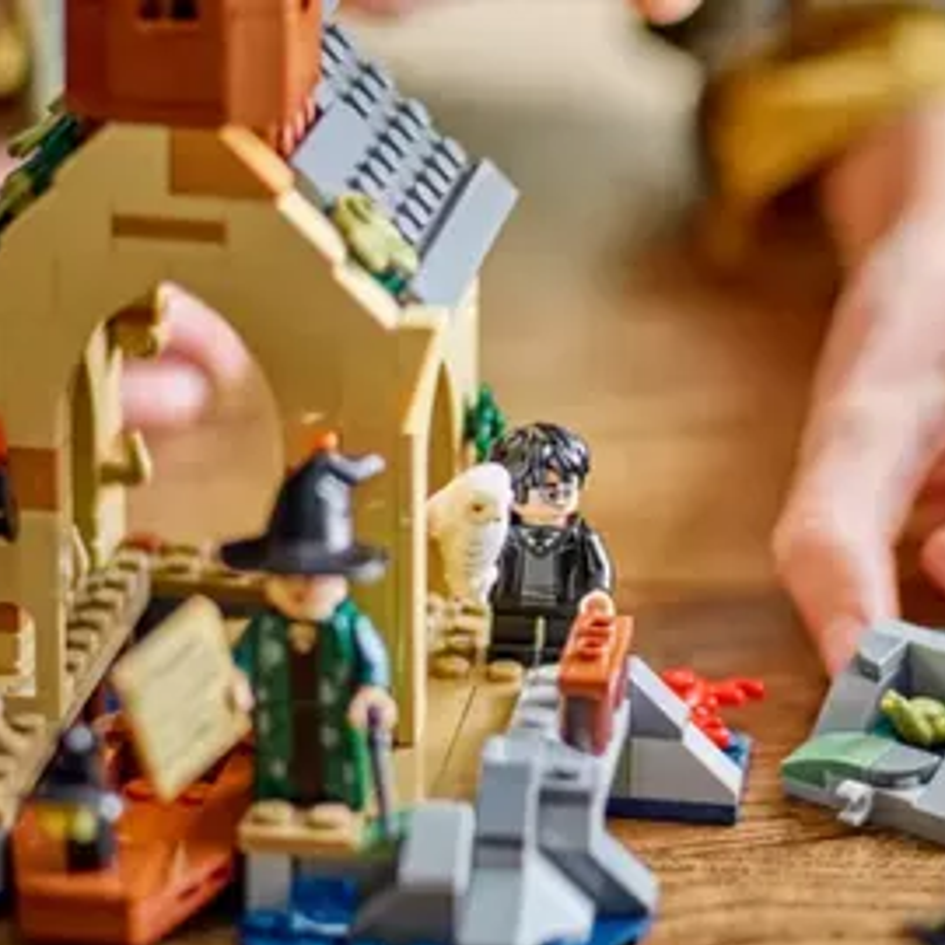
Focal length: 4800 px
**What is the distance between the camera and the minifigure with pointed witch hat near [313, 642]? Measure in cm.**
67.2 cm

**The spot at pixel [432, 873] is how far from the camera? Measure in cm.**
66.8 cm

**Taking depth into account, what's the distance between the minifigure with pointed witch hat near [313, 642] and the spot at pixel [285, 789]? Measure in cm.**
2.3 cm

